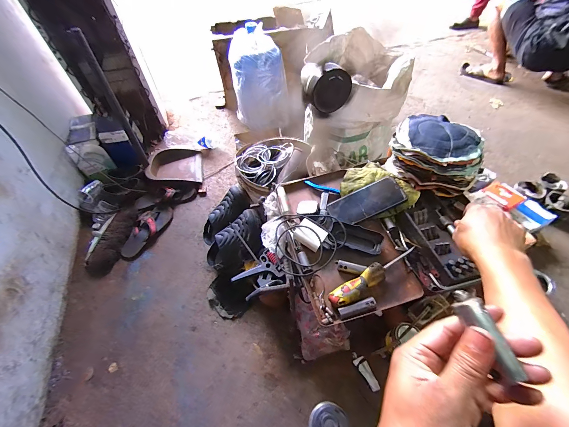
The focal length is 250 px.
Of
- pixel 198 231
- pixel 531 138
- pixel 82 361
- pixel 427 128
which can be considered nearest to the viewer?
pixel 427 128

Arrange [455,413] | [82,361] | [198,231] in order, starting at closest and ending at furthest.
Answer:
[455,413] → [82,361] → [198,231]

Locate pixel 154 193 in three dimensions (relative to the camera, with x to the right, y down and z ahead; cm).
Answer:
(-58.6, -8.9, 114.8)

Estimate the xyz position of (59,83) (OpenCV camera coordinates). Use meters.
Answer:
(-0.981, -0.567, 1.106)

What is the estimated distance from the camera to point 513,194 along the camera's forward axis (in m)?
0.882

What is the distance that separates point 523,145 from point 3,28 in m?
2.253

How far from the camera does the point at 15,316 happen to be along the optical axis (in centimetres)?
69.9

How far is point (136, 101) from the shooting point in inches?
47.88

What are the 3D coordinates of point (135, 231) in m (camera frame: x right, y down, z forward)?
(-0.606, 0.073, 1.034)

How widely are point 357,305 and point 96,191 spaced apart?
3.871 ft

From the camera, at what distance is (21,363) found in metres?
0.681

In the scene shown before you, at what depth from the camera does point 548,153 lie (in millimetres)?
1272

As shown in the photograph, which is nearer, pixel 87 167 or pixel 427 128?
pixel 427 128

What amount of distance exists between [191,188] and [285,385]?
2.880 ft

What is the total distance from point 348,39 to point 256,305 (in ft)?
2.996

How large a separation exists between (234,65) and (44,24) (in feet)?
2.301

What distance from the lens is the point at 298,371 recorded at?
70.9 centimetres

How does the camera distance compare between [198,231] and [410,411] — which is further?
[198,231]

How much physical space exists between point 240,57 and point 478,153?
1069 mm

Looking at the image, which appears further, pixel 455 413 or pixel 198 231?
pixel 198 231

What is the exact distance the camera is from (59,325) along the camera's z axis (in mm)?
832

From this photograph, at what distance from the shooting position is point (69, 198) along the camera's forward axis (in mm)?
1042

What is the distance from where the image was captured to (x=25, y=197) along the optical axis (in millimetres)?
871
